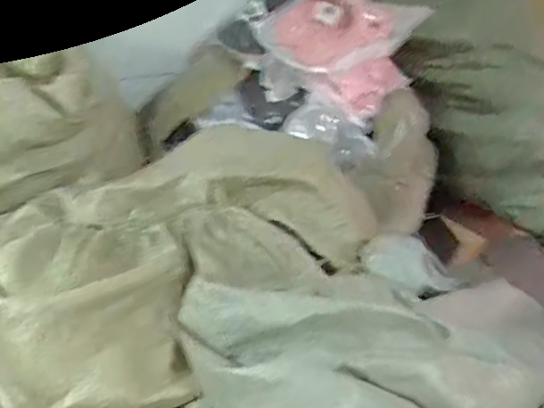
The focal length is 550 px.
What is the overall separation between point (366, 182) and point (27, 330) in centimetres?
66.7

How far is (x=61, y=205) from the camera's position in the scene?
913mm

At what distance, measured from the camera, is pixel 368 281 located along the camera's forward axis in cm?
89.1

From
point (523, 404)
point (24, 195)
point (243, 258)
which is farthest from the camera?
point (24, 195)

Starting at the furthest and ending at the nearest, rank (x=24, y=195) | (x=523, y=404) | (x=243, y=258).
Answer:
(x=24, y=195), (x=243, y=258), (x=523, y=404)

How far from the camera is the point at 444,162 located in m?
1.510

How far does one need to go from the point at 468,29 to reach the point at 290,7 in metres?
0.426

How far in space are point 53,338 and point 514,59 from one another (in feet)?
3.457

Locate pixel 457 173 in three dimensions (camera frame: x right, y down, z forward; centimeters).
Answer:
(49.1, -8.1, 148.4)

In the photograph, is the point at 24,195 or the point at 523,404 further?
the point at 24,195

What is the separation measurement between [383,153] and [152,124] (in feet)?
1.801

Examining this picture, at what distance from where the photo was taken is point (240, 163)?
1.018m

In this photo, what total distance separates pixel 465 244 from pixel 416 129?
21.25 inches

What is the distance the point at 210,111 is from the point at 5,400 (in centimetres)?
72.2

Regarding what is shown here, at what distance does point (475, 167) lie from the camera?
4.670ft

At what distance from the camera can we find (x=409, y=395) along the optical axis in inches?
26.61

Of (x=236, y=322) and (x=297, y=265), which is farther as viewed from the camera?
(x=297, y=265)

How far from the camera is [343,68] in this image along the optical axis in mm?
1062

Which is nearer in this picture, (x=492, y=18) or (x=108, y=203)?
(x=108, y=203)

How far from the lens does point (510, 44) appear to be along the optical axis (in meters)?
1.167

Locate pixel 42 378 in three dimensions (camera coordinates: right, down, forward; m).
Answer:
(-0.300, 0.228, 0.702)

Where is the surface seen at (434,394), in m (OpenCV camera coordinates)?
(0.194, 0.227, 0.658)

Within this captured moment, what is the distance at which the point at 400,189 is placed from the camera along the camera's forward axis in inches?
42.52
